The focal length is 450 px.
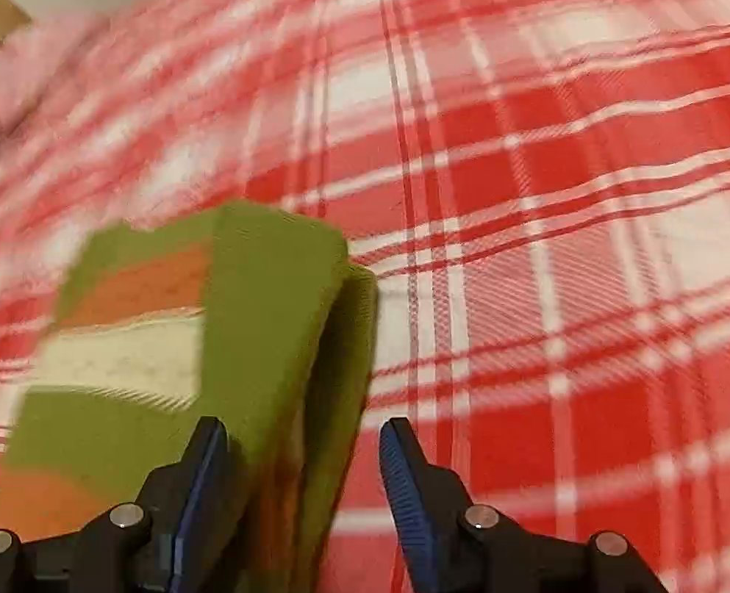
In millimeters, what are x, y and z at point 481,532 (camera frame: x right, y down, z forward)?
(22, 40, 69)

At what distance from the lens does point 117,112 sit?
1.600 feet

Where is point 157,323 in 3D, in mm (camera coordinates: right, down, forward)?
(-102, 13, 207)

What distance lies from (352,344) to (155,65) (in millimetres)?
549

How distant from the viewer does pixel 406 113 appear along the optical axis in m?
0.253

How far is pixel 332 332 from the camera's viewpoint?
191 mm

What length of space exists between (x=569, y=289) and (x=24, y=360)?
0.409 metres

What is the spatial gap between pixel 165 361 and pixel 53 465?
3.45 inches

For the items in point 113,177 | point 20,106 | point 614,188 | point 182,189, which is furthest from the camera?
point 20,106

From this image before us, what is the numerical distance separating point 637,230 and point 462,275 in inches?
3.30

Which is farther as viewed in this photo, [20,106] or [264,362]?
[20,106]

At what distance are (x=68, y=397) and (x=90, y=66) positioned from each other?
90.1 cm

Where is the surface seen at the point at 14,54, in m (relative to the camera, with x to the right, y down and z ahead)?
(-0.981, -0.736, 0.878)

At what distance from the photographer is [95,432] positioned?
0.593 ft

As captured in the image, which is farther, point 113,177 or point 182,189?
point 113,177

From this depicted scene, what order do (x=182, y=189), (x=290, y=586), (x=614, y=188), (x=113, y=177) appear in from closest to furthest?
(x=290, y=586) < (x=614, y=188) < (x=182, y=189) < (x=113, y=177)

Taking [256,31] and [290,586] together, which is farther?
[256,31]

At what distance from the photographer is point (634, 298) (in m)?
0.160

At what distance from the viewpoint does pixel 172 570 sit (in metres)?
0.064

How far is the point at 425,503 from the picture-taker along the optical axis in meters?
0.077

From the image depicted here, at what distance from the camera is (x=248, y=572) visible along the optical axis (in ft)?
0.454

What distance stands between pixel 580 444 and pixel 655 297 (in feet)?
0.218

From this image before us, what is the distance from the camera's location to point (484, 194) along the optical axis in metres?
0.210
